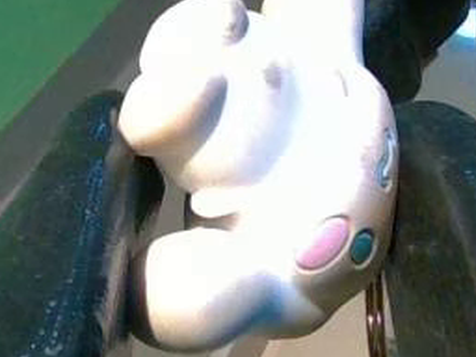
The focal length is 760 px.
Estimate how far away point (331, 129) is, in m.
0.083
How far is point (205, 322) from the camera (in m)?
0.076
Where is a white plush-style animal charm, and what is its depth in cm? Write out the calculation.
Location: (259, 112)
Opposite edges: (159, 164), (396, 148)
Size in the image = √((396 − 159)² + (164 − 148)²) = 238 px
Physical size ≈ 2.6 cm
Depth = focal length × physical size / size in the image = 760 × 2.6 / 238 = 8.3 cm
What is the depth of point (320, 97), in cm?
8.6
